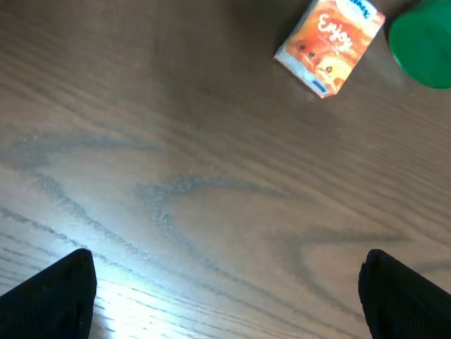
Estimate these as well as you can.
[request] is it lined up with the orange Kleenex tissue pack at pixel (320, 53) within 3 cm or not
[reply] No.
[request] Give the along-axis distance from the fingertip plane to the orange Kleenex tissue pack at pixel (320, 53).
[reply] About 18.5 cm.
